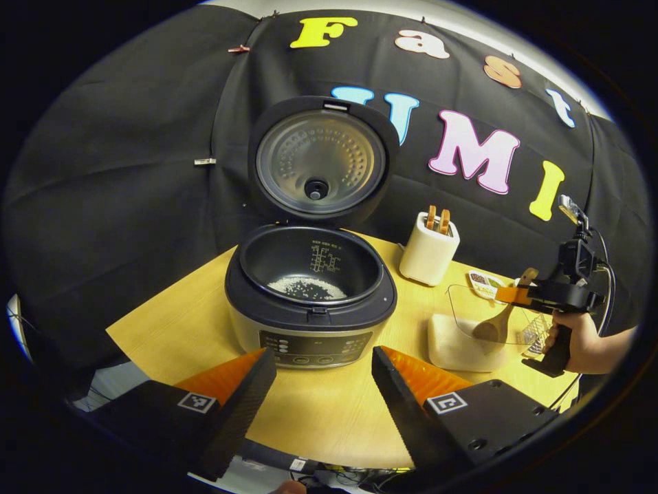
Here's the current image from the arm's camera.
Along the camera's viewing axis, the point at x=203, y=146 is 28.4 inches out.
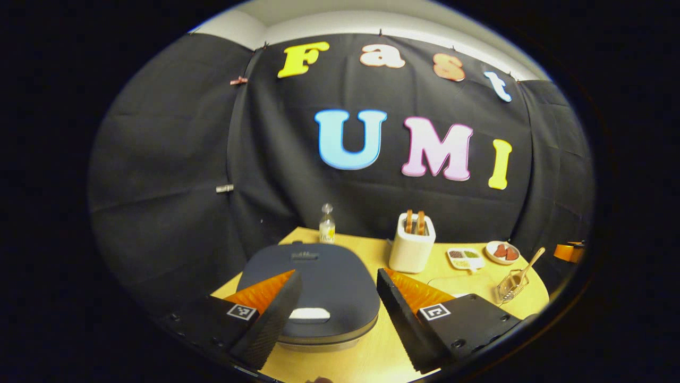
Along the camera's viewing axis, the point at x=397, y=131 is 26.5 inches out.
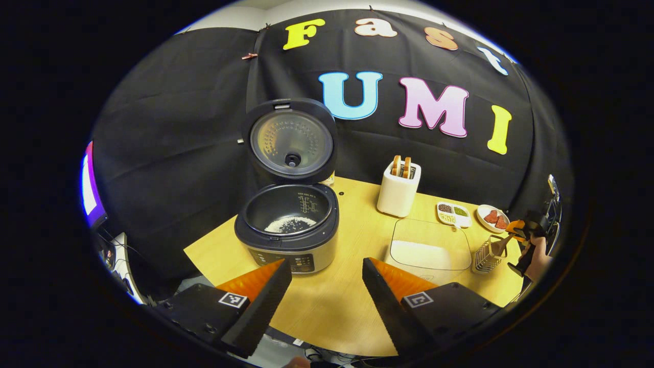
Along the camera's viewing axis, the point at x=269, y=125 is 13.3 inches out.
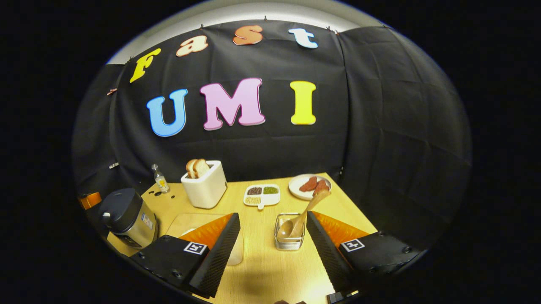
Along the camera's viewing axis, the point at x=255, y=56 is 24.3 inches out.
